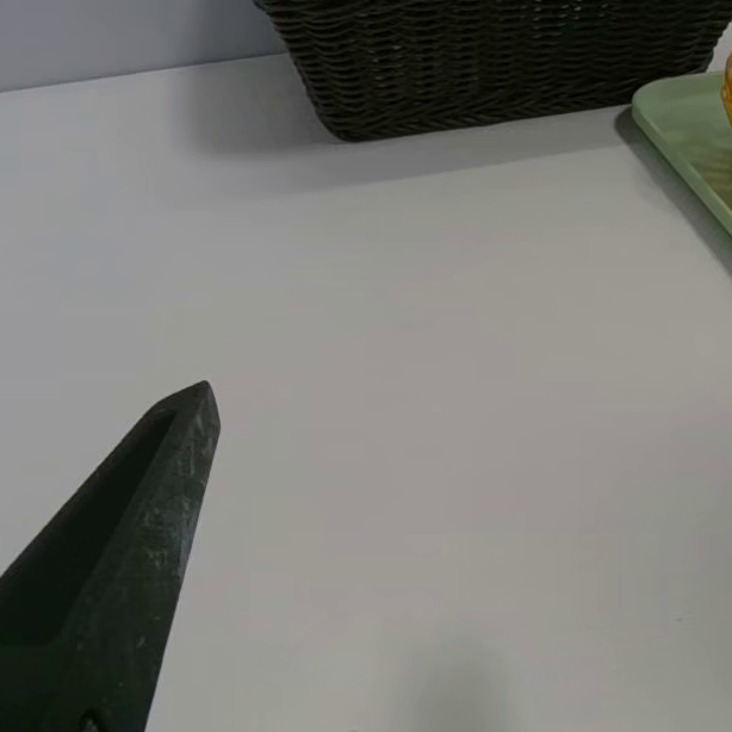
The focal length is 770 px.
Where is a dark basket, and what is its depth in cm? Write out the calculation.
Pixel: (417, 67)
Edge pixels: (298, 70), (703, 70)
Size in pixels = 703 - 298 = 405 px
True size ~ 23.6 cm
Distance = focal length * true size / size in pixels = 770 * 23.6 / 405 = 44.9 cm
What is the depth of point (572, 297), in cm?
33.2
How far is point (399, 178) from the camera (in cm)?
41.3
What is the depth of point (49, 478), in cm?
27.8
